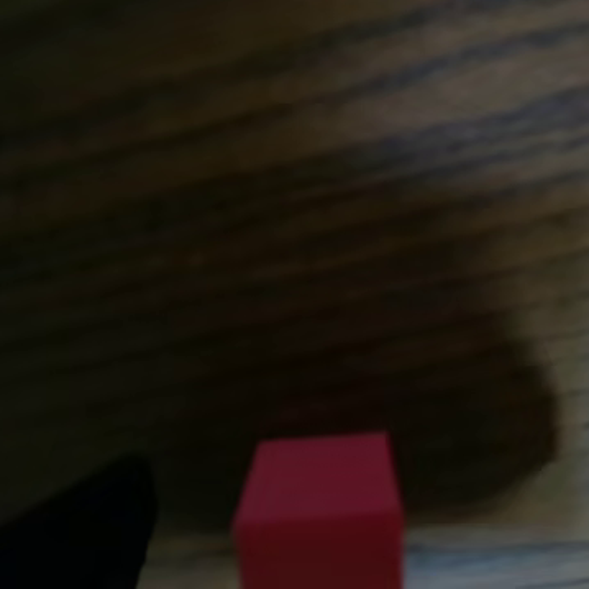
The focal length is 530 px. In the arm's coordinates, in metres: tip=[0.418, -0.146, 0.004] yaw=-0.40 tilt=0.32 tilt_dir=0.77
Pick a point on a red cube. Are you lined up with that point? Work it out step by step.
Red cube: pixel (319, 511)
Where the gripper would land: (373, 491)
Gap right in the picture: about -0.009 m
Gap up in the picture: about 0.006 m, after correcting for the viewing angle (in raw pixels, the point is below the landing spot)
Picture right, in the arm's axes = (cos(yaw), sin(yaw)) = (cos(-0.40), sin(-0.40)) = (0.921, -0.389)
Picture up, in the arm's axes = (-sin(yaw), cos(yaw)) = (0.389, 0.921)
Move = gap right * picture right + gap up * picture up = -0.009 * (0.921, -0.389) + 0.006 * (0.389, 0.921) = (-0.006, 0.009) m
Target = tip + move = (0.418, -0.146) + (-0.006, 0.009) = (0.412, -0.137) m
Length of the move = sqrt((-0.006)^2 + 0.009^2) = 0.011 m
Lined up (within 0.02 m)? 0.011 < 0.02, so yes
